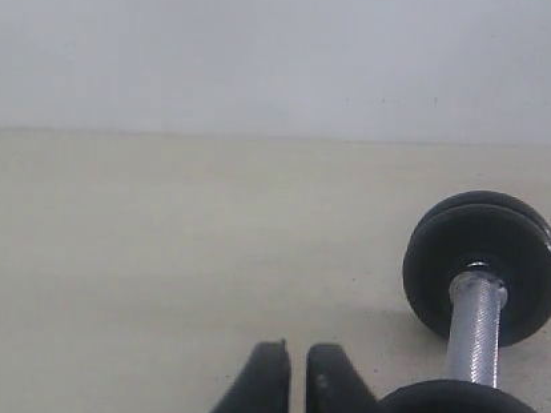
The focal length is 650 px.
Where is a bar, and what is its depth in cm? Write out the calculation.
Location: (479, 335)
Edge pixels: (450, 327), (498, 328)
Span in pixels = sqrt((498 - 450)**2 + (328 - 327)**2) = 48 px
Actual span ~ 2.5 cm
Distance from the camera = focal length * actual span / span in pixels = 650 * 2.5 / 48 = 33.9 cm
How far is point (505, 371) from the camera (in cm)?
39.2
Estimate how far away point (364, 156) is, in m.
0.645
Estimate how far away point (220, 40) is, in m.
0.626
